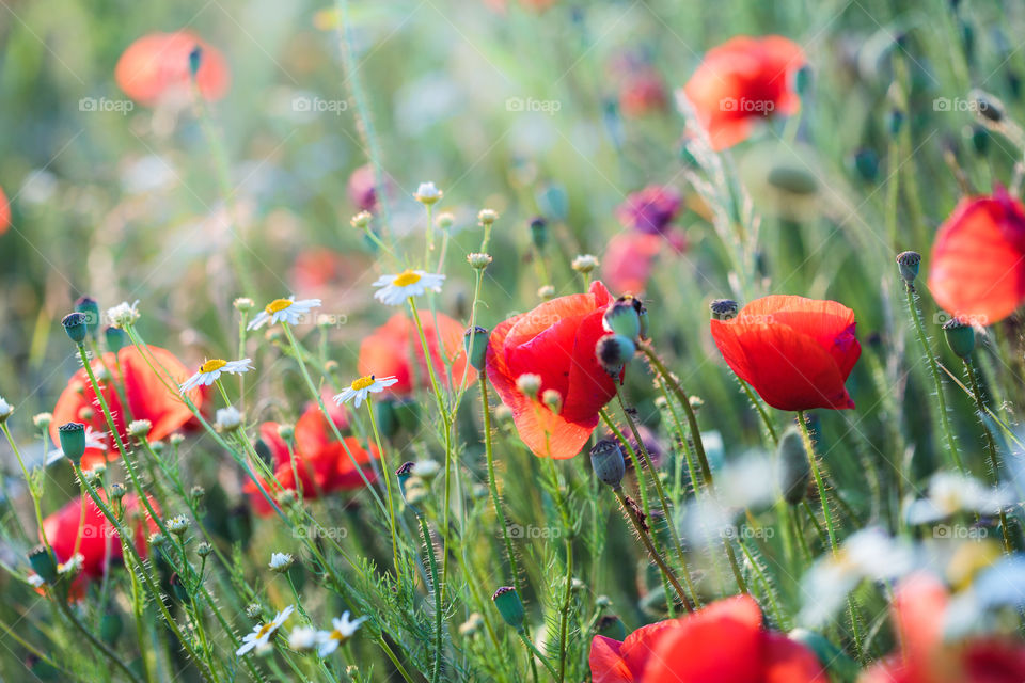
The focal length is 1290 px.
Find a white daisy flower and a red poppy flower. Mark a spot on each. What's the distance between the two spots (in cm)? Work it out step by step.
White daisy flower: at (283, 312), depth: about 46.3 cm
Red poppy flower: at (557, 368), depth: about 43.0 cm
Offset across the image: about 9.9 cm
Depth offset = 46.3 - 43.0 = 3.3 cm
Distance = sqrt(offset across the image^2 + depth offset^2) = sqrt(9.9^2 + 3.3^2) = 10.4 cm
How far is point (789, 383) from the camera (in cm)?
41.1
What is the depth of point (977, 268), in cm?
46.2
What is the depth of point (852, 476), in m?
0.62
